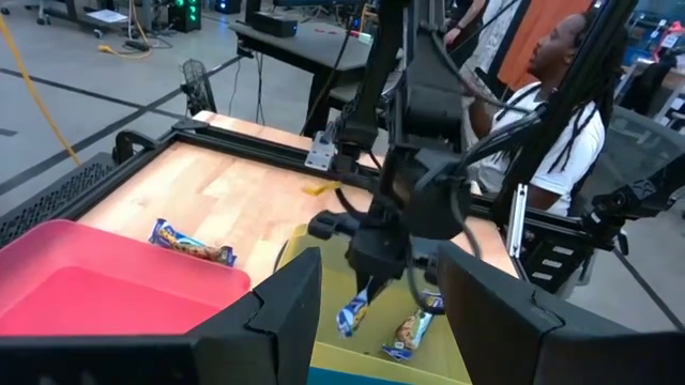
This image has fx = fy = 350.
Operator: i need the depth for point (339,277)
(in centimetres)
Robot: 52.4 centimetres.
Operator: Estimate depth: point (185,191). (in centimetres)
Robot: 60.6 centimetres.
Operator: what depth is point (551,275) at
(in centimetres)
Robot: 83.4 centimetres.
